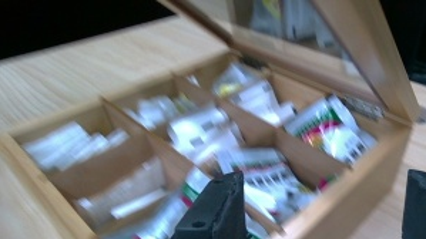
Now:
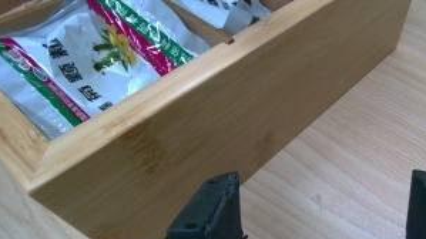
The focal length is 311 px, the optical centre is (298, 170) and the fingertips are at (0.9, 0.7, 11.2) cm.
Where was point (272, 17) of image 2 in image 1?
[308, 208]
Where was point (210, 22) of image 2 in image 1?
[264, 212]
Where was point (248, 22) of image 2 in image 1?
[291, 211]
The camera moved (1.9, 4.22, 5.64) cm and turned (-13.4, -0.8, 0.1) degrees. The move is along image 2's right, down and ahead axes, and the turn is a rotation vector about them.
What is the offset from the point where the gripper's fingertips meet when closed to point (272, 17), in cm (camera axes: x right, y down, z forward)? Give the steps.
Match in image 1: (308, 208)
Lens distortion: small
Corrected for the turn = (308, 208) rotated by (13.4, 0.8, -0.1) degrees = (312, 135)
Disparity in y = 135 − 17 = 118 px
Pixels from centre = 135 − 170 = -35 px
Depth = (focal length × move down − pixels from centre × move ahead) ÷ disparity = (311 × 4.22 − (-35) × 5.64) ÷ 118 = (1312.42 − (-197.4)) ÷ 118 = 1509.82 ÷ 118 = 12.8 cm
Right of the camera = (x − centre x) × depth ÷ focal length = (272 − 298) × 12.8 ÷ 311 = -1.1 cm
Down from the camera = (y − centre y) × depth ÷ focal length = (17 − 170) × 12.8 ÷ 311 = -6.3 cm
Offset = (right, down, depth) − fingertips = (-1.1, -6.3, 12.8) − (0.9, 0.7, 11.2) = (-2.0, -7.0, 1.6) cm
Is that point where the fingertips would close? no
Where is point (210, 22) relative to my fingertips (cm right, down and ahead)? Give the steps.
Match in image 1: (264, 212)
Lens distortion: small
Corrected for the turn = (264, 212) rotated by (13.4, 0.8, -0.1) degrees = (269, 139)
Disparity in y = 139 − 22 = 117 px
Pixels from centre = 139 − 170 = -31 px
Depth = (focal length × move down − pixels from centre × move ahead) ÷ disparity = (311 × 4.22 − (-31) × 5.64) ÷ 117 = (1312.42 − (-174.84)) ÷ 117 = 1487.26 ÷ 117 = 12.7 cm
Right of the camera = (x − centre x) × depth ÷ focal length = (210 − 298) × 12.7 ÷ 311 = -3.6 cm
Down from the camera = (y − centre y) × depth ÷ focal length = (22 − 170) × 12.7 ÷ 311 = -6.0 cm
Offset = (right, down, depth) − fingertips = (-3.6, -6.0, 12.7) − (0.9, 0.7, 11.2) = (-4.5, -6.7, 1.5) cm
Is that point where the fingertips would close? no
